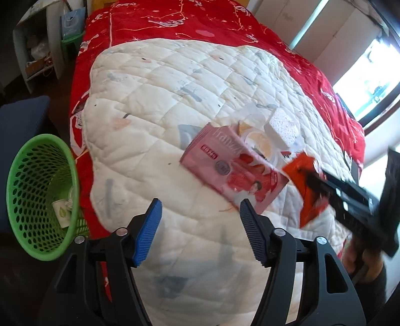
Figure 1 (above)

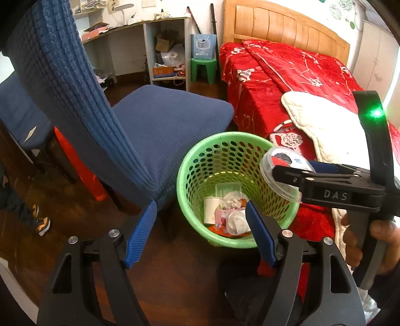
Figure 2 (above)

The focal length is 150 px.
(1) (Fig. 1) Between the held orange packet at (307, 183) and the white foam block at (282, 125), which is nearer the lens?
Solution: the held orange packet
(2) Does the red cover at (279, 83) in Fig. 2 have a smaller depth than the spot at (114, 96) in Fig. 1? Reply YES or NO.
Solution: NO
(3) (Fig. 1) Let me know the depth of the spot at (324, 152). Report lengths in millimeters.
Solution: 354 millimeters
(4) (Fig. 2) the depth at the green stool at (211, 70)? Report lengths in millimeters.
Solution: 1397 millimeters
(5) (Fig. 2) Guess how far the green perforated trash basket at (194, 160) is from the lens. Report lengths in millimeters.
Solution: 361 millimeters
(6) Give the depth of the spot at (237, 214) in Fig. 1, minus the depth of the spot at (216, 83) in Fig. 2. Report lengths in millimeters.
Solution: -1342 millimeters
